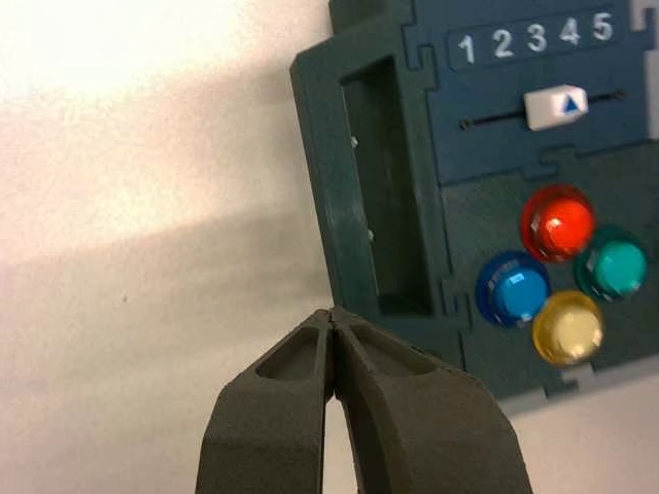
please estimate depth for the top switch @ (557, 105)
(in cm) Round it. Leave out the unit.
17
